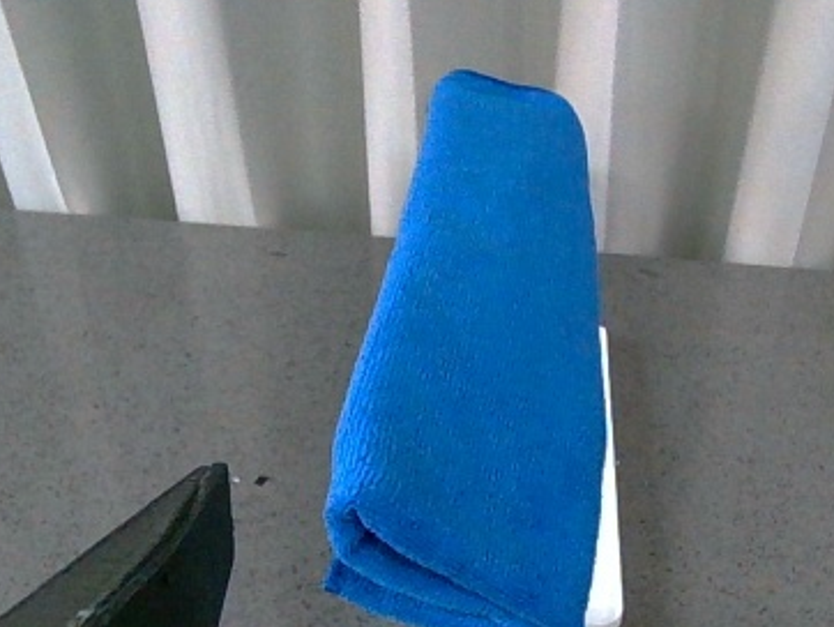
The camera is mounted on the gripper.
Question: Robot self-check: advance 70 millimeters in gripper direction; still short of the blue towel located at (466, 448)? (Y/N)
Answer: Y.

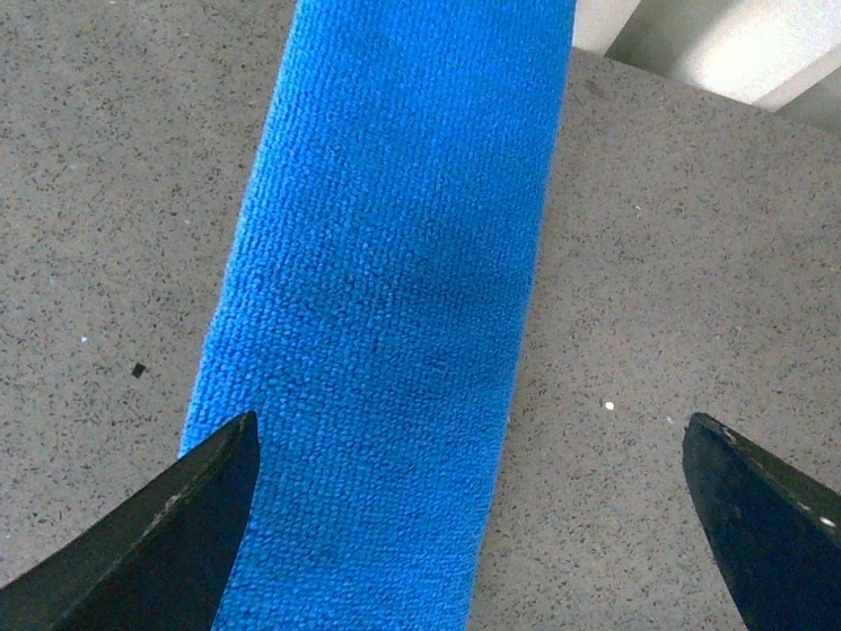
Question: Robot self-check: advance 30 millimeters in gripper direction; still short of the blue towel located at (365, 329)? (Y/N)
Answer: Y.

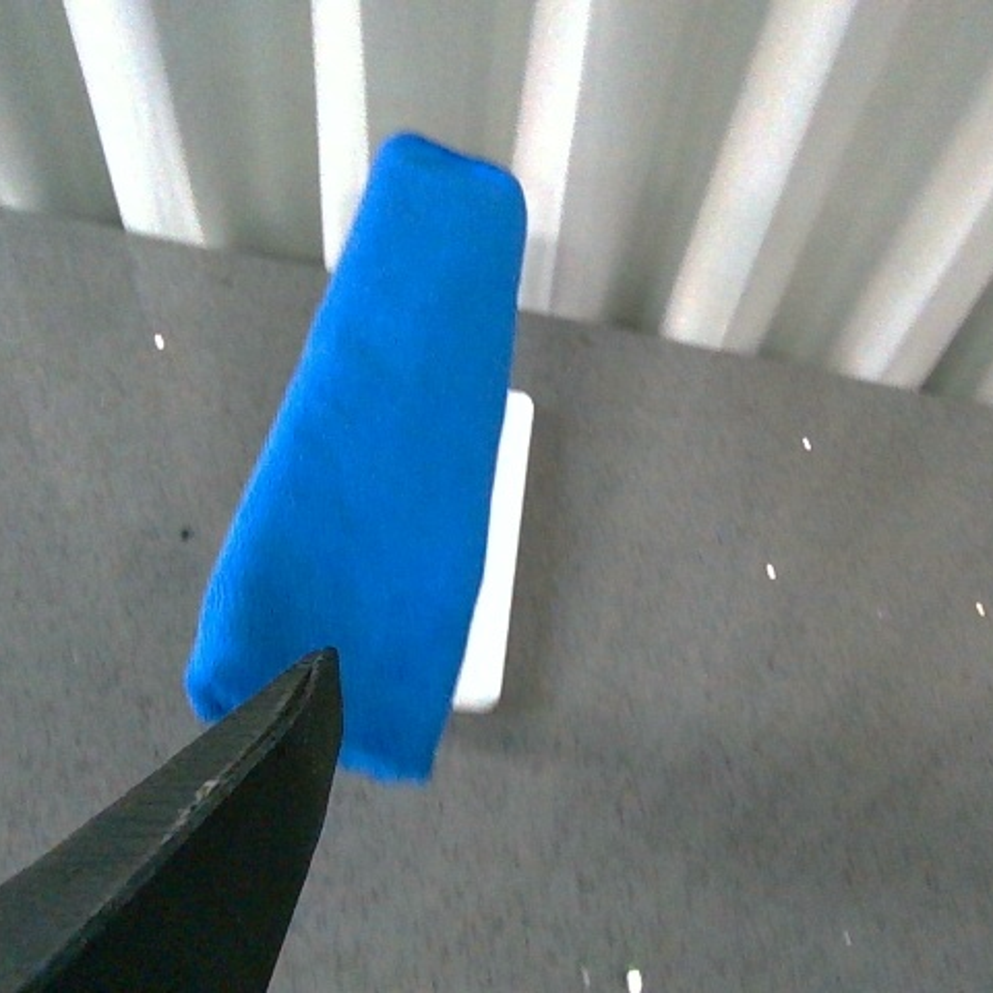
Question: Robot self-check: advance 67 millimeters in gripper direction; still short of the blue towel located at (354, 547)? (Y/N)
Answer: Y.

